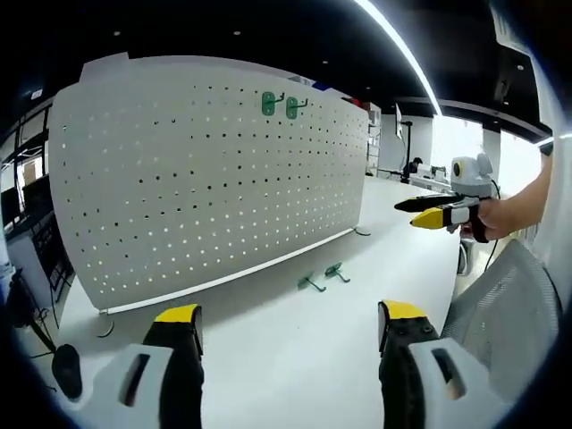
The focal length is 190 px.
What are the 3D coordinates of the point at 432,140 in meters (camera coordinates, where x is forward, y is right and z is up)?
(3.761, 3.975, 2.147)

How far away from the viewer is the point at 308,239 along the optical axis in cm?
45.0

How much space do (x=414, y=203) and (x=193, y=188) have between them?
14.70 inches

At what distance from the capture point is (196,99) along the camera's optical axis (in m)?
0.21

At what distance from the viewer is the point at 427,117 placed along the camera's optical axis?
12.014ft

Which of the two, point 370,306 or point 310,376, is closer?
point 310,376

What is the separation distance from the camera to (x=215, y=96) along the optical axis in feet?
0.72

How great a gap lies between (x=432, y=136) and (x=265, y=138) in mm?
5701

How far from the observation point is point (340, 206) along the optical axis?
0.49 meters

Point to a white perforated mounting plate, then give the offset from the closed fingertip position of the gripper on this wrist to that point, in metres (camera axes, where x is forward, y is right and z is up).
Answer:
[214, 170], offset (0.139, -0.107, 0.123)

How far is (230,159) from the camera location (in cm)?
27.2

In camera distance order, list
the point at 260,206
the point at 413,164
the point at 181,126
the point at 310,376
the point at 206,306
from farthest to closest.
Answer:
1. the point at 413,164
2. the point at 260,206
3. the point at 206,306
4. the point at 181,126
5. the point at 310,376

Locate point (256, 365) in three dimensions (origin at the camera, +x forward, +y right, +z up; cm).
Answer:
(18.0, -3.9, -18.4)

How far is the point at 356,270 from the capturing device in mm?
379

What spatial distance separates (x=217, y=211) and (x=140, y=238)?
0.435 feet

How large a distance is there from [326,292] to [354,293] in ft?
0.17

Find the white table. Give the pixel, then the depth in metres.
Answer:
(286,357), 0.195 metres

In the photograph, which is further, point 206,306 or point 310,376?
point 206,306

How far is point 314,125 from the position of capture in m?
0.35
